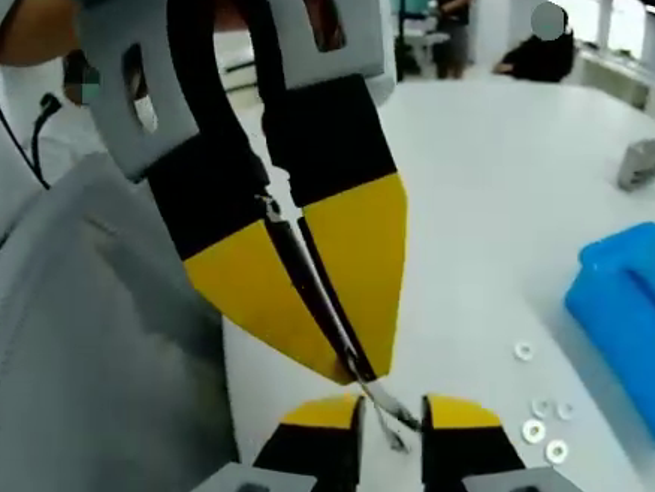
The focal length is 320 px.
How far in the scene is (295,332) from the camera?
7.3 cm

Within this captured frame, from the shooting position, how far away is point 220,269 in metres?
0.069

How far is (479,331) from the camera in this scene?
0.197 meters

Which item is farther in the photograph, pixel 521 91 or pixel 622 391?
pixel 521 91

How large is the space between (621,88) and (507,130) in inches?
125.75

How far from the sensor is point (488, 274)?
0.759ft

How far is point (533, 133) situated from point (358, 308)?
0.521 m

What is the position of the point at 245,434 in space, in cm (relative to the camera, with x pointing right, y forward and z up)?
(-5.6, 16.8, -11.5)

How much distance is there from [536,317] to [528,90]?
712 mm

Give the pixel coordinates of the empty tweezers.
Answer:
[304,269]

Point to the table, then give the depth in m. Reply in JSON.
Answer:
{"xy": [506, 234], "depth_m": 0.263}

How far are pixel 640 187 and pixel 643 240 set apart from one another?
0.735ft

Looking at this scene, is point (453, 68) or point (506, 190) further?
point (453, 68)

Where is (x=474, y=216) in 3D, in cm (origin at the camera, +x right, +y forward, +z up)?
(14.4, 28.6, 2.9)

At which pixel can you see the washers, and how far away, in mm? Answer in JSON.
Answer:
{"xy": [543, 416], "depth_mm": 141}

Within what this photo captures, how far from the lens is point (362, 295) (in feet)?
0.226

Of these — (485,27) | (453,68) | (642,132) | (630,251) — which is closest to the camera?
(630,251)

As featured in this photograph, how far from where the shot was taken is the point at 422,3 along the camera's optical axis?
1.293 meters

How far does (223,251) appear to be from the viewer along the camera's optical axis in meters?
0.069

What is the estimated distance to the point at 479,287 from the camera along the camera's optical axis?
22.4 cm
